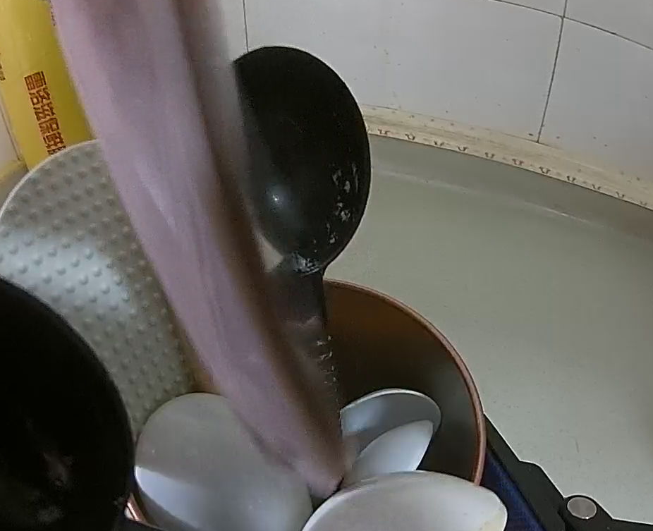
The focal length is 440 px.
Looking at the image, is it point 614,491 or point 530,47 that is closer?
point 614,491

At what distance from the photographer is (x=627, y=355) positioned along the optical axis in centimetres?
28.8

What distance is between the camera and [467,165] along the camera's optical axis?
0.466m

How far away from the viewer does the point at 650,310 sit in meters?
0.319

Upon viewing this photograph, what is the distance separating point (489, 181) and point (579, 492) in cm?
32.6

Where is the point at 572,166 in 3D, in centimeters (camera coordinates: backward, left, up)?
(-47.2, -30.7, 12.7)

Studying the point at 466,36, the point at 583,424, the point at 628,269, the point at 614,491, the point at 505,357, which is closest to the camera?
the point at 614,491

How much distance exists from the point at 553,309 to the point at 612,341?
0.060 m

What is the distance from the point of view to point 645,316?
0.314 m

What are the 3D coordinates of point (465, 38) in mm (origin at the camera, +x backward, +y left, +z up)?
(-426, -159, 255)

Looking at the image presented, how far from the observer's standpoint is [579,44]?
390 millimetres

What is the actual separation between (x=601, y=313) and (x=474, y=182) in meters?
0.193

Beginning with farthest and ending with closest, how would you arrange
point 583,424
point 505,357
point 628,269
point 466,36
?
1. point 466,36
2. point 628,269
3. point 505,357
4. point 583,424

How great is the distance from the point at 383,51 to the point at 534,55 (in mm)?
177

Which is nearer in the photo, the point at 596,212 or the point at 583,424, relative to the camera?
the point at 583,424

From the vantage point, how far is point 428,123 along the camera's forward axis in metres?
0.497

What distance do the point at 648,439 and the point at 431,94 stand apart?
42.4cm

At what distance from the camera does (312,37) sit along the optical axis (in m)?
0.460

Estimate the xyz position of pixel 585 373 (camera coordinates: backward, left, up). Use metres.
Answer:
(-0.280, -0.196, -0.077)

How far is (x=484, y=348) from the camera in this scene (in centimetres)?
30.0

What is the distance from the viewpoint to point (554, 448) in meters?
0.241

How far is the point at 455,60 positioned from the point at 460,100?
0.051 meters

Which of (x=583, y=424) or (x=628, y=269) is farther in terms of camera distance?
(x=628, y=269)
